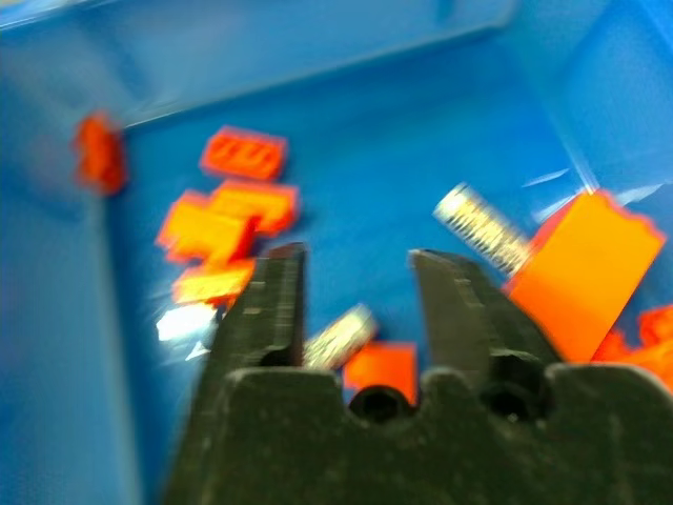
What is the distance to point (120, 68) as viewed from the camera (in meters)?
0.164

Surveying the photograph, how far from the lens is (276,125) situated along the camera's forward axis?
19.2 cm

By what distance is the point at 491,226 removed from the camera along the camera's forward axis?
0.159 meters

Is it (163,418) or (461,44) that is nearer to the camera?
(163,418)

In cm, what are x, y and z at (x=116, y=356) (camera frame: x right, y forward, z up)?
(-8.2, 15.7, -4.0)

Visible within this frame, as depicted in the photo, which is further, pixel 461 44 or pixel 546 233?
pixel 461 44

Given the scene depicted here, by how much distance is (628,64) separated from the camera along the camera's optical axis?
14.2cm

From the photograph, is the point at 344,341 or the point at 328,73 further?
the point at 328,73

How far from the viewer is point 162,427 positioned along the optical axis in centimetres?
15.2

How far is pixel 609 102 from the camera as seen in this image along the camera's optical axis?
153 mm

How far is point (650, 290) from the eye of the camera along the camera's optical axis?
152 millimetres

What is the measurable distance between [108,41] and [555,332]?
18.7 cm

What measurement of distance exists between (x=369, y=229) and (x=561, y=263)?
0.235 ft

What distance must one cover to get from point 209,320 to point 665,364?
16.0 cm

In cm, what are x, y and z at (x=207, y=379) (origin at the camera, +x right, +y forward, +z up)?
(-2.0, 6.8, -2.1)

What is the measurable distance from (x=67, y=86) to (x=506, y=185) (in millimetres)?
184

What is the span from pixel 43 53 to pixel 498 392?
18.3 centimetres

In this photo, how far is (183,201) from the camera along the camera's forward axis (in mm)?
165

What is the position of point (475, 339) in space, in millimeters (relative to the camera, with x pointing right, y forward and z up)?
(26, 74, -16)

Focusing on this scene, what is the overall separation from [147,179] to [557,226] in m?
0.167

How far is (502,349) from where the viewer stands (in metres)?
0.069
